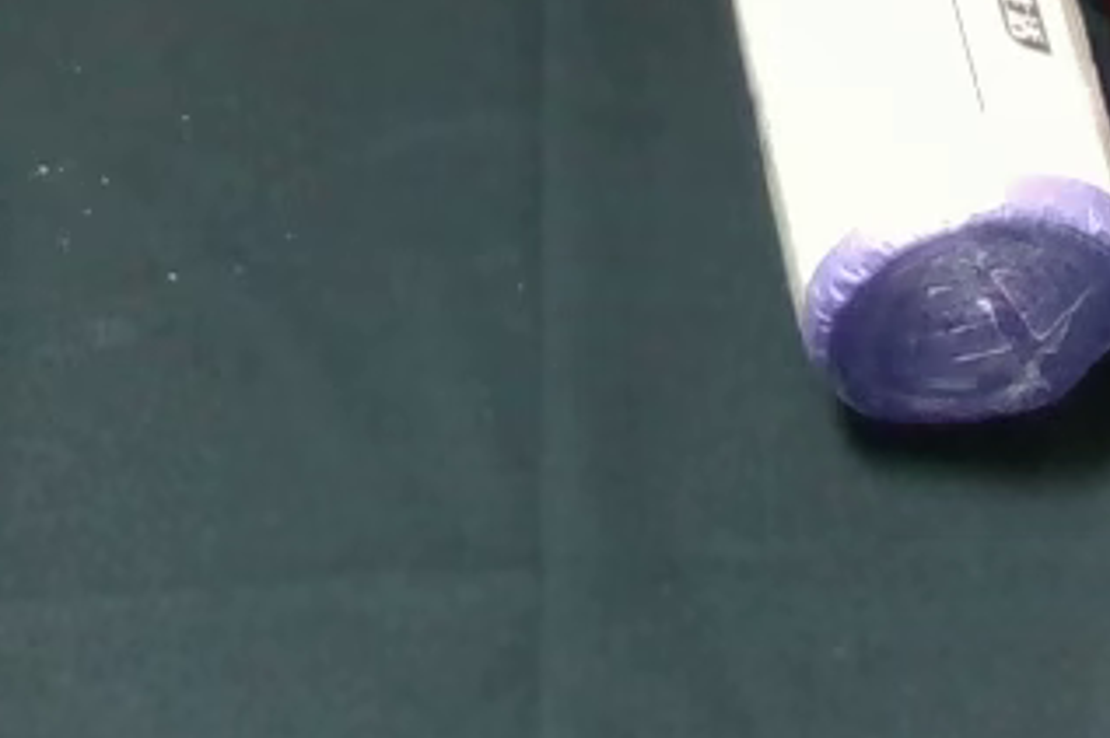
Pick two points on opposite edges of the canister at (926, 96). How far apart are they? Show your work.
Physical size ~ 6.4 cm
Edges: (758, 132), (1094, 61)
Size in pixels = sqrt((1094 - 758)**2 + (132 - 61)**2) = 343 px
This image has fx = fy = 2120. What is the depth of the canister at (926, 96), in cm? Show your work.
Distance = focal length * physical size / size in pixels = 2120 * 6.4 / 343 = 39.6 cm
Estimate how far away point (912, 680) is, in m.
0.392
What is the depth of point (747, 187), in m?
0.452
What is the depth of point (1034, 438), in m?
0.419
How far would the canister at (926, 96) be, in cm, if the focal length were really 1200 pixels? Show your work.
Distance = focal length * physical size / size in pixels = 1200 * 6.4 / 343 = 22.4 cm
